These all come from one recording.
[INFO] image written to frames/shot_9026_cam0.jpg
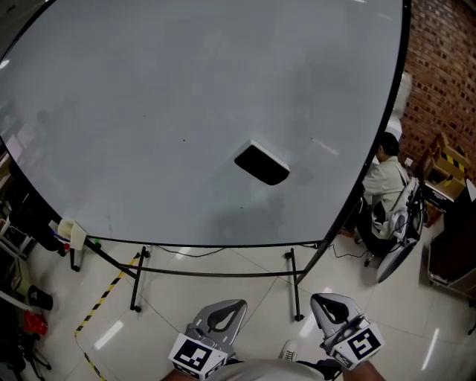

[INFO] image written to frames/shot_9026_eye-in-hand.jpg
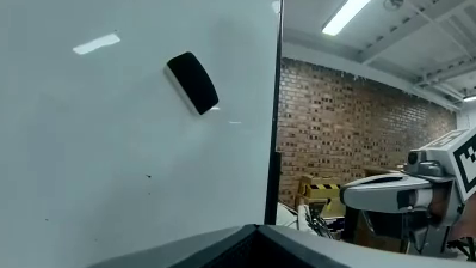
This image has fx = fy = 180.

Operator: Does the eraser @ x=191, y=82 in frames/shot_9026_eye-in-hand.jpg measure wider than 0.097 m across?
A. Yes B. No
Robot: B
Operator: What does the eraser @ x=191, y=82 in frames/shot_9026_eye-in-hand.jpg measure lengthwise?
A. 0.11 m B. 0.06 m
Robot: A
